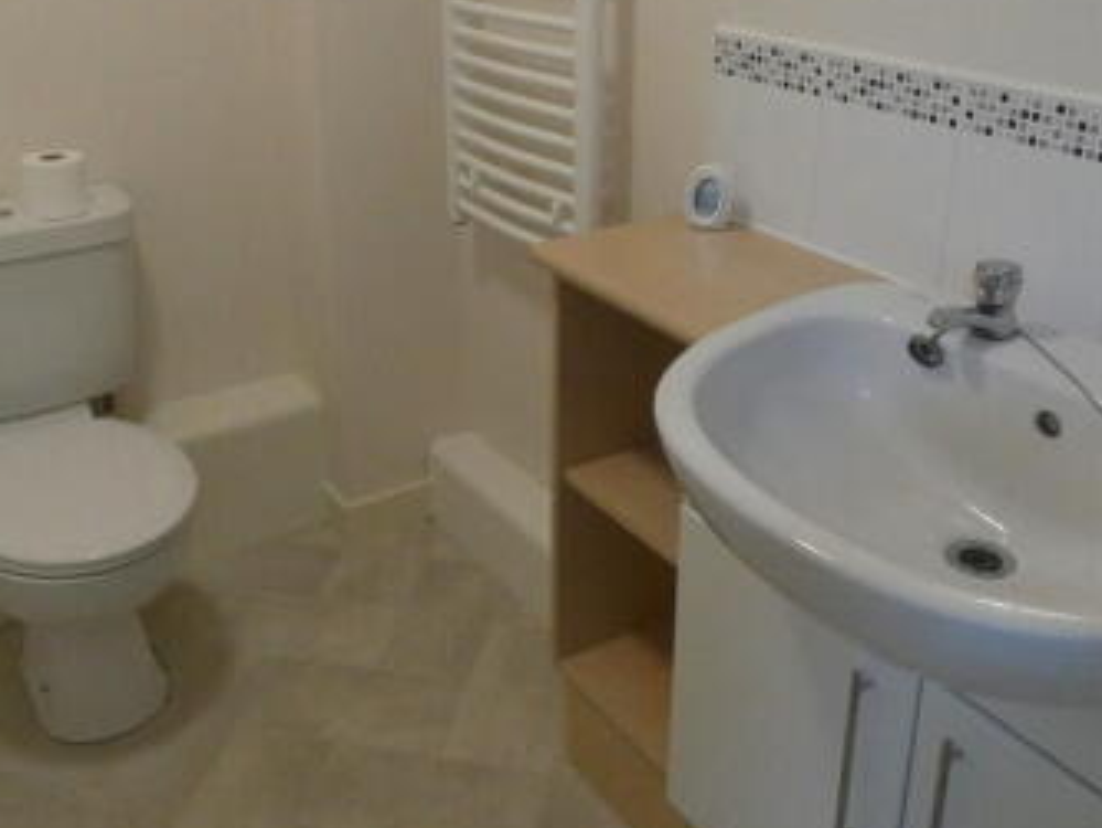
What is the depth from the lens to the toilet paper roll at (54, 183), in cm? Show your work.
Opposite edges: (18, 184), (90, 184)
True size across the view ≈ 13.0 cm
Apparent size = 90 − 18 = 72 px
Focal length ≈ 1110 px
Distance from the camera = focal length × true size / apparent size = 1110 × 13.0 / 72 = 200.4 cm
